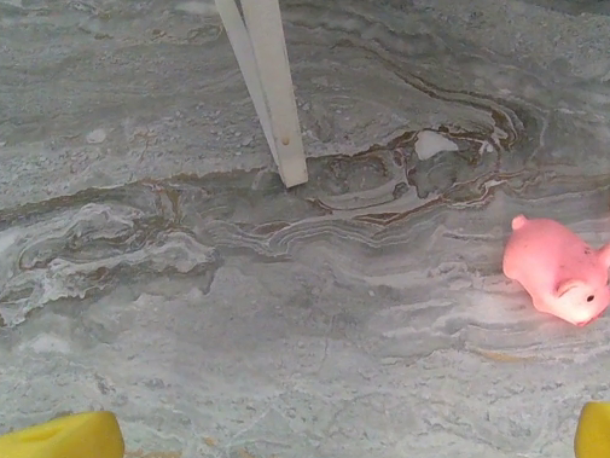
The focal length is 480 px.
To bring the tool in line with the white shelf leg at pixel [257, 42], nudge it left.
In the gripper's forward direction, the gap from the tips to the white shelf leg at pixel [257, 42] measures 10.6 centimetres.
